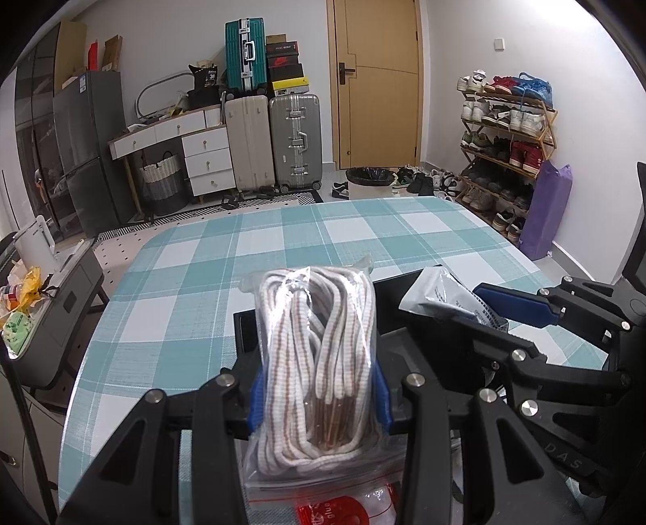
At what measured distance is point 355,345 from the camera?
0.314ft

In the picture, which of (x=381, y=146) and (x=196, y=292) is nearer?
(x=196, y=292)

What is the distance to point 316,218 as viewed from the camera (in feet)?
1.457

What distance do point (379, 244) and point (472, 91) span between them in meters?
1.577

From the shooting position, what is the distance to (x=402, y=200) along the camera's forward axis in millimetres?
506

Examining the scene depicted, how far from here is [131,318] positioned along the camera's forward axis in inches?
9.85

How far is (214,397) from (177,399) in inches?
0.64

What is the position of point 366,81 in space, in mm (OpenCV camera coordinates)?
(398, -1661, 1718)

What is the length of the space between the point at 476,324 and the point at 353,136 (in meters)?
2.311

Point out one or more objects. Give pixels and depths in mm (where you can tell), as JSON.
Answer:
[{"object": "shoe rack", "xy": [505, 149], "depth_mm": 1059}, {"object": "black bin", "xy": [370, 177]}, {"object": "black box", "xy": [246, 331], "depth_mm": 166}, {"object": "pouch", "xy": [440, 290]}, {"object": "red-labelled clear bag", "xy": [335, 505]}, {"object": "door", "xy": [376, 80], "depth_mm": 1721}]

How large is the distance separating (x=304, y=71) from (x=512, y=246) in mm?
2096

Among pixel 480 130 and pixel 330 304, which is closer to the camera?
pixel 330 304

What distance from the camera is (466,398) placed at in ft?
0.223

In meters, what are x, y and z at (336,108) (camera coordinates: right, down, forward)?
(0.128, -1.410, 1.853)

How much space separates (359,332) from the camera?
0.099 m

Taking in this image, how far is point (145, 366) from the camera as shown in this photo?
19.7 cm

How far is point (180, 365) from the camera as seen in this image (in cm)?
20.4

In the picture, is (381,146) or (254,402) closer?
(254,402)
